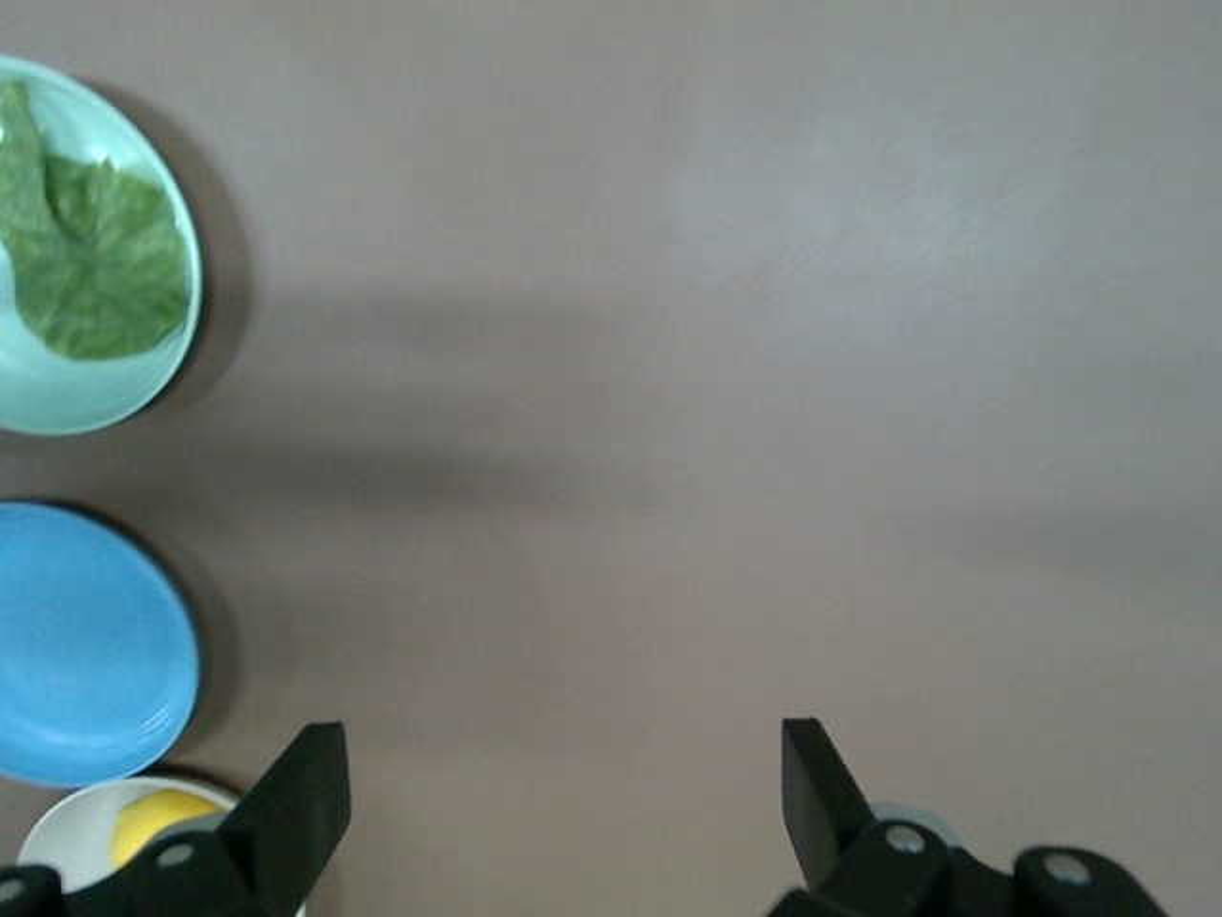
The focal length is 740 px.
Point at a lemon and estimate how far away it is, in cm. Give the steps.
Position in the image: (159, 810)
Opposite edges: (113, 842), (196, 795)
Span in pixels = √((196 - 113)² + (842 - 795)²) = 95 px
True span ≈ 6.1 cm
Depth = focal length × true span / span in pixels = 740 × 6.1 / 95 = 47.5 cm
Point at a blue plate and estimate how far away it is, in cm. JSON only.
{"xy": [100, 650], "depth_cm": 48.1}
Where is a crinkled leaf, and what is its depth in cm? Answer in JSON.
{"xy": [90, 237], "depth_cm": 41.0}
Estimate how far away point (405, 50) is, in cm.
39.7
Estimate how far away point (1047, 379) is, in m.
0.434
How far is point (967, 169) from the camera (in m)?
0.406
